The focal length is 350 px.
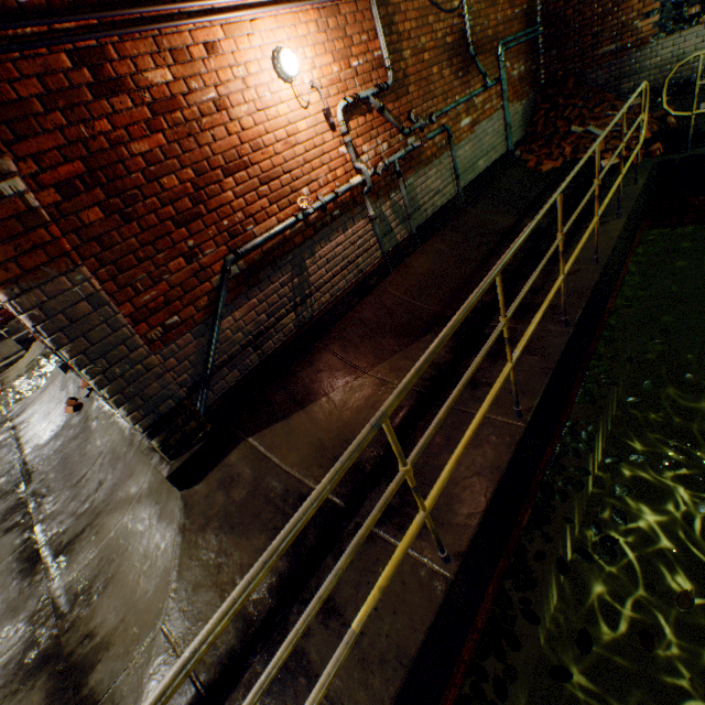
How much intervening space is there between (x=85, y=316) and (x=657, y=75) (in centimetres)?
1017

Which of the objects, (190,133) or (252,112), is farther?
(252,112)

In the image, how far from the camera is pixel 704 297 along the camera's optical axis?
6.62 metres

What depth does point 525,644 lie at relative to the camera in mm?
4129

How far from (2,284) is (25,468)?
4191 mm

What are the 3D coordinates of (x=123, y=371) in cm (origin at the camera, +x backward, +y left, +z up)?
(-257, 166, -14)

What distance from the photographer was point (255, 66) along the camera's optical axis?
3148 mm

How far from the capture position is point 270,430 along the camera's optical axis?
327 centimetres

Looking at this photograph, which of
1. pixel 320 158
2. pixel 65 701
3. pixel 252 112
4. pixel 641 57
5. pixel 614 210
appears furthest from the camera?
pixel 641 57

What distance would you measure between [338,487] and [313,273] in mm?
2301

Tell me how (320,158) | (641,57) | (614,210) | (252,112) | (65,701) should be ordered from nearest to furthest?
(65,701), (252,112), (320,158), (614,210), (641,57)

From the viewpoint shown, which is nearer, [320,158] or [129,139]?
[129,139]

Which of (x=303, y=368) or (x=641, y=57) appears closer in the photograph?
(x=303, y=368)

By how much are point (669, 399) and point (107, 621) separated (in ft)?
32.4

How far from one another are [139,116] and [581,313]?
4.20 m

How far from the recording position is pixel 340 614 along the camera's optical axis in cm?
214

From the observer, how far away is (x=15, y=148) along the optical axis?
2.15 meters

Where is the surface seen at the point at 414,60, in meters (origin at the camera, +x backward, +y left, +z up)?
(-4.69, -0.83, 3.89)

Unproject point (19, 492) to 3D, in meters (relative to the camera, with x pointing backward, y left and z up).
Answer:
(-4.59, 4.34, -1.83)

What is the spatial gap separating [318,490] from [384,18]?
5377 mm

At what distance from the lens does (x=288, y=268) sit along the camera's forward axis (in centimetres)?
369

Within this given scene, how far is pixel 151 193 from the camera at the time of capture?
270 cm

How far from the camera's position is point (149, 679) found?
82.9 inches
